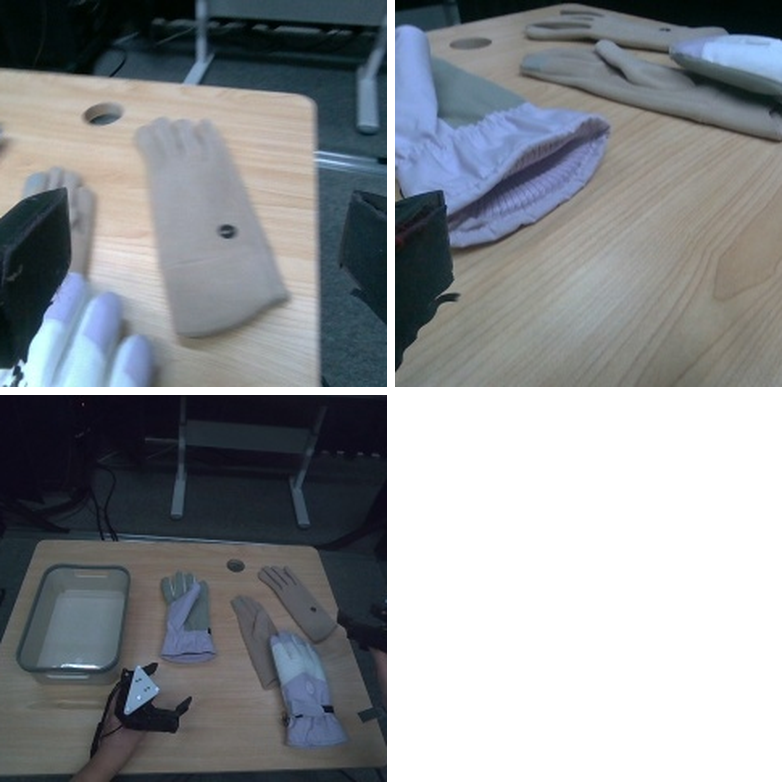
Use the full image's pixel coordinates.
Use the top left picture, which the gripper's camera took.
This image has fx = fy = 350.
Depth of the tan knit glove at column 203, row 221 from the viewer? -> About 293 mm.
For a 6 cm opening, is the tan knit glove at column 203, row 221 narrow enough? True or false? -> False.
